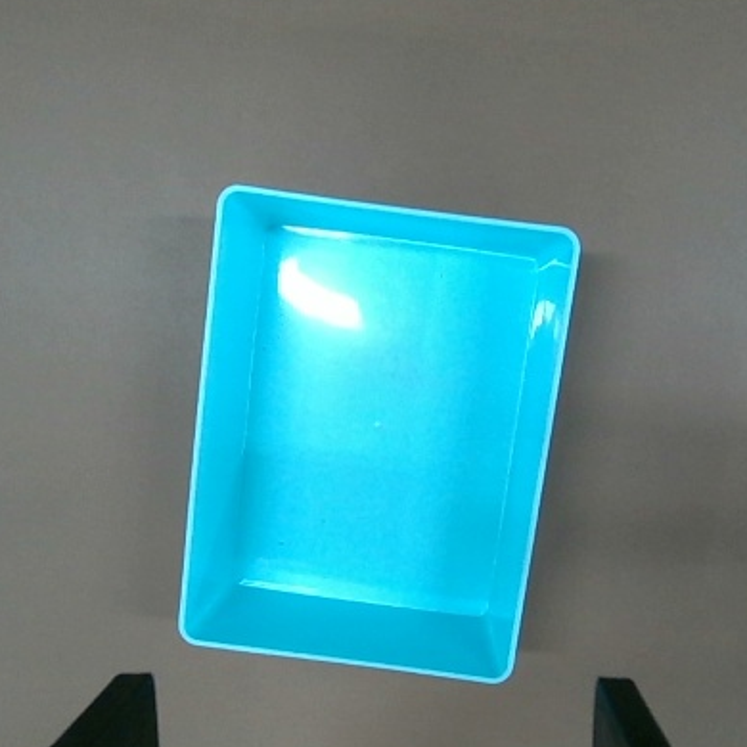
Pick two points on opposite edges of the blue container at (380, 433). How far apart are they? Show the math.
Real size: about 24.4 cm
Opposite edges: (198, 413), (547, 458)
Size in the image = sqrt((547 - 198)^2 + (458 - 413)^2) = 352 px
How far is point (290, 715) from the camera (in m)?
0.642
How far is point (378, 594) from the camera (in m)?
0.625
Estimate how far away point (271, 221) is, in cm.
55.6
